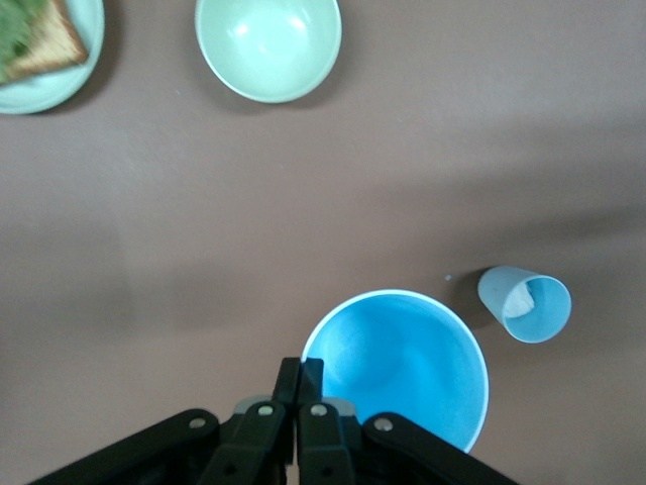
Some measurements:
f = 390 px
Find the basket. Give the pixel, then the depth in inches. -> not in view
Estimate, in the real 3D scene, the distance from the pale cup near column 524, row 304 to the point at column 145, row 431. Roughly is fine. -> around 18 in
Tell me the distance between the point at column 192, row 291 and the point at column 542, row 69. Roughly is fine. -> around 19 in
